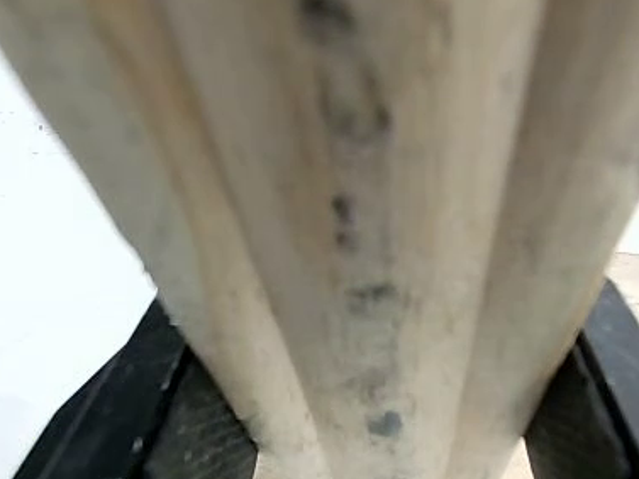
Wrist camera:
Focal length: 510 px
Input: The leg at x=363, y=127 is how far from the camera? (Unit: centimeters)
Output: 4.1cm
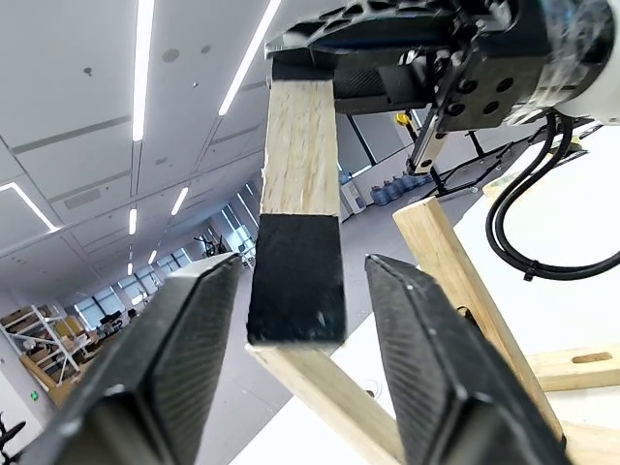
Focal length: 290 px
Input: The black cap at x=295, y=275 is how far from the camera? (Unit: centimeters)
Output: 9.5cm
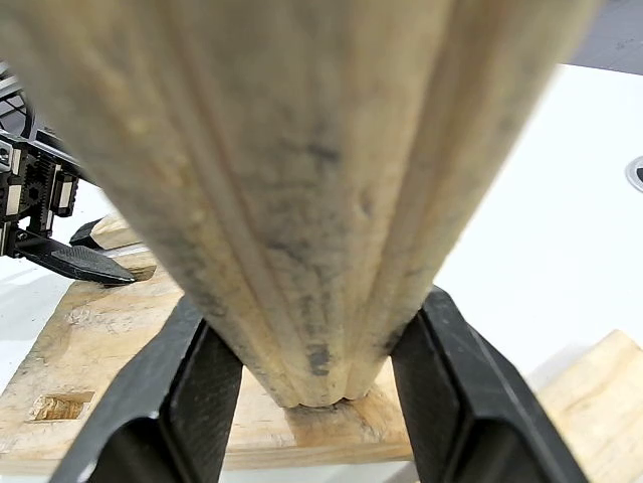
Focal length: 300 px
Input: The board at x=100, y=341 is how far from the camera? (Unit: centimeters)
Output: 17.5cm
